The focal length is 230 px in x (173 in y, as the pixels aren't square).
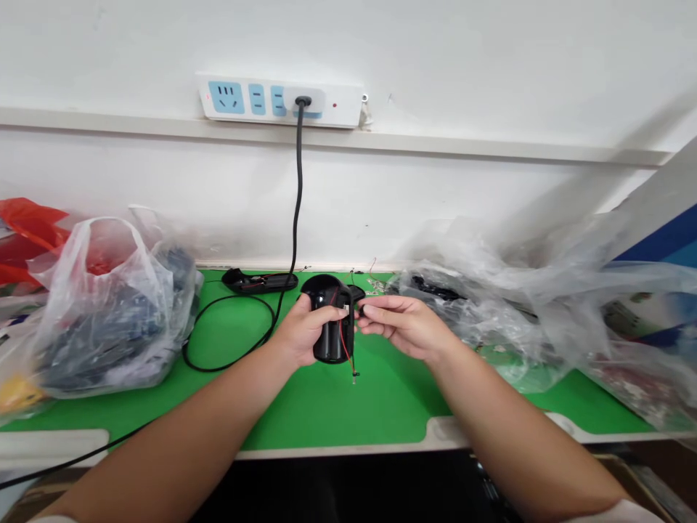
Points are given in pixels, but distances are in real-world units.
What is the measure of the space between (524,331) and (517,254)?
27.7 centimetres

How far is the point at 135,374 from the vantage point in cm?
25.3

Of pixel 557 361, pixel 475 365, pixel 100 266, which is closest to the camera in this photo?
pixel 475 365

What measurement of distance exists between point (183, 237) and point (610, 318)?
0.842m

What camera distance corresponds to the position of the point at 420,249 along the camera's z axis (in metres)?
0.526

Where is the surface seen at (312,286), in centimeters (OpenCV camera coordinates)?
(-5.1, 4.6, 31.9)

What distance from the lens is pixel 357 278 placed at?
0.515 metres

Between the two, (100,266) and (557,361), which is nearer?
(100,266)

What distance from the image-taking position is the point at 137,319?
0.264 m

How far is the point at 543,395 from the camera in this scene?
334 millimetres

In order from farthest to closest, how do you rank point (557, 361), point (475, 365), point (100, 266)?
1. point (557, 361)
2. point (100, 266)
3. point (475, 365)

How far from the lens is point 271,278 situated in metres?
0.451

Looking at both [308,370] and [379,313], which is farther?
[308,370]

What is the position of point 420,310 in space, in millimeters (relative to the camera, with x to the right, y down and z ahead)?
(89, 82, 295)

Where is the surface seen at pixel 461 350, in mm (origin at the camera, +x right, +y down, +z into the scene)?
(129, 135, 272)

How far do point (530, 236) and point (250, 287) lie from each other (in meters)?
0.589

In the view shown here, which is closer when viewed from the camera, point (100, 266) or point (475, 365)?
point (475, 365)

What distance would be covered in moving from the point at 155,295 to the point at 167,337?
3.09 inches

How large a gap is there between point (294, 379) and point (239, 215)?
373 millimetres

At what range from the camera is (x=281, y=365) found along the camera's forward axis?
255 mm

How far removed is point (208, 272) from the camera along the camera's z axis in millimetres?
485

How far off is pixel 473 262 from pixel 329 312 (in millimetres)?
279

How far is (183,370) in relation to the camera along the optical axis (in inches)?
12.24
